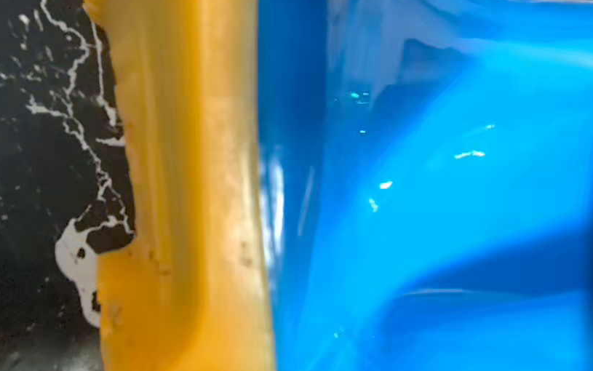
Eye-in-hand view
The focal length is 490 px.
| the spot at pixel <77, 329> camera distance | 12.2 cm. |
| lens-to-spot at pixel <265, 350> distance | 7.7 cm. |
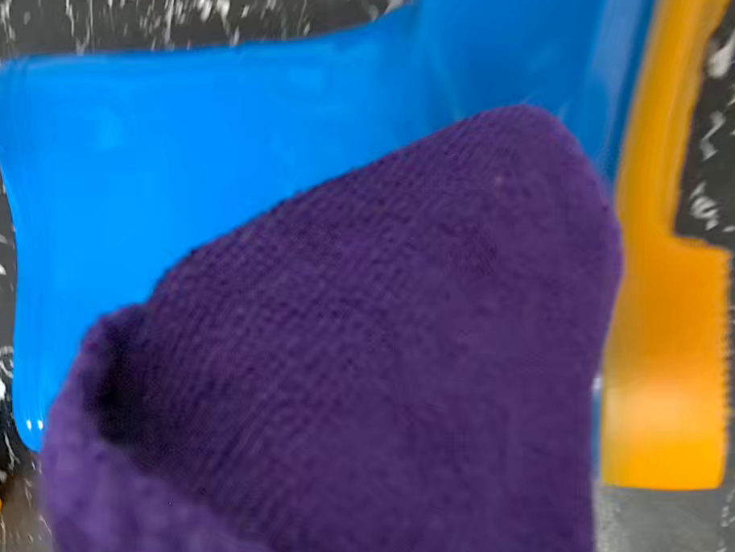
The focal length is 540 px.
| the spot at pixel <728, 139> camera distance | 18.8 cm. |
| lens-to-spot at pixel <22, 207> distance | 23.6 cm. |
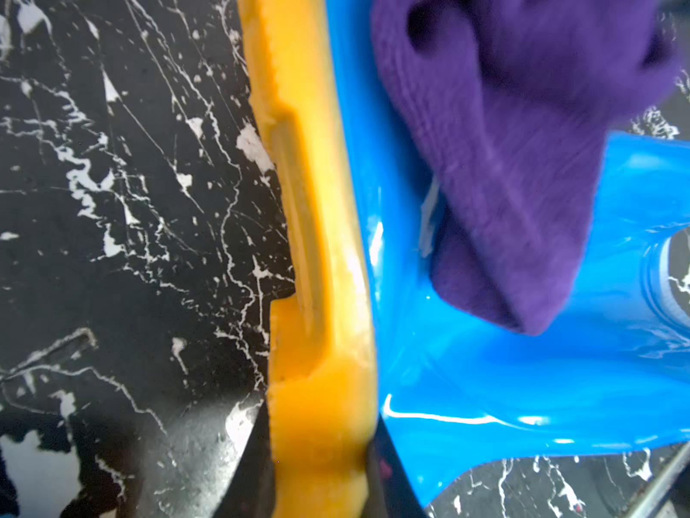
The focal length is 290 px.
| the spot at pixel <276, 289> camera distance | 12.4 cm. |
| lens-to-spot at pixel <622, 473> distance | 20.5 cm. |
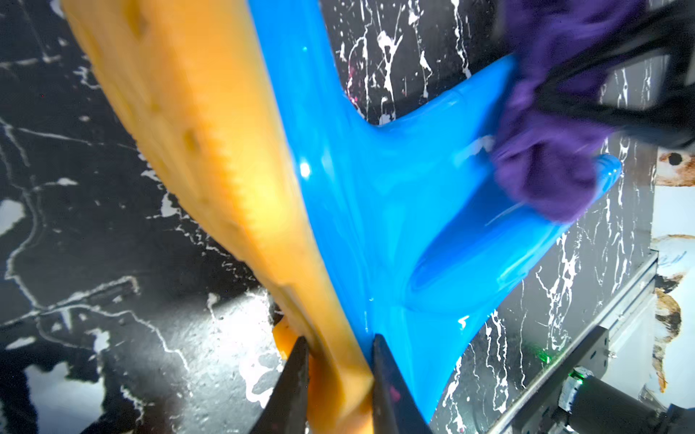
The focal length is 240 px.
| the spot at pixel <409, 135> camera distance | 13.8 cm. |
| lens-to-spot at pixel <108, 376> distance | 10.1 cm. |
